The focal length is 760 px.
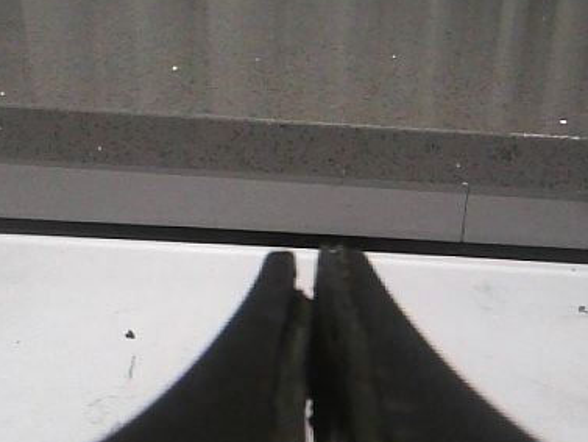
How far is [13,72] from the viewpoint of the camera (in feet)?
1.905

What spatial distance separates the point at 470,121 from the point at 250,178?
0.521ft

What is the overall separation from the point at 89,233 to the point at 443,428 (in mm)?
513

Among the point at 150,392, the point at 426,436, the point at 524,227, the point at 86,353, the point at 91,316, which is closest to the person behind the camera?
the point at 426,436

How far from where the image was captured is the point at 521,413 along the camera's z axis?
407 millimetres

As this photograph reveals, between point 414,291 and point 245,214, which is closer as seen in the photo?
point 414,291

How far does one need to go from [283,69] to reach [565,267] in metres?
0.267

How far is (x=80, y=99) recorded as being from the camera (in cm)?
53.1

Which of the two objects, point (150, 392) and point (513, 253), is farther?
point (513, 253)

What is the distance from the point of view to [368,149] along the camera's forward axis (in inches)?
20.22

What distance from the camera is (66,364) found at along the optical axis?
428 millimetres

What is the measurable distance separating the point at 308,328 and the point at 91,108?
438mm

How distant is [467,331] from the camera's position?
0.468 m

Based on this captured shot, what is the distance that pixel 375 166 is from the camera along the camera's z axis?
1.704ft

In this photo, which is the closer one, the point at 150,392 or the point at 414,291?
the point at 150,392

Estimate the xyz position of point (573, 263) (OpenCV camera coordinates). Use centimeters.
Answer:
(20.2, 3.0, 55.5)

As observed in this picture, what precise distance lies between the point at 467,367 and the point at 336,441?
35.9 cm

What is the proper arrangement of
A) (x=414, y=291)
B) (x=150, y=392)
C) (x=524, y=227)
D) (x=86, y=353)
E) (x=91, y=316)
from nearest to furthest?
(x=150, y=392), (x=86, y=353), (x=91, y=316), (x=414, y=291), (x=524, y=227)

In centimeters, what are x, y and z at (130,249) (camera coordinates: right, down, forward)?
(-11.4, 1.9, 54.2)

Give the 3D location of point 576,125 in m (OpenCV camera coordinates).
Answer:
(0.196, -0.066, 0.522)

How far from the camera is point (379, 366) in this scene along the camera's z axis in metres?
0.086

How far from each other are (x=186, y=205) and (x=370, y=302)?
456 millimetres

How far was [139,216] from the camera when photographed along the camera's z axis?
556mm
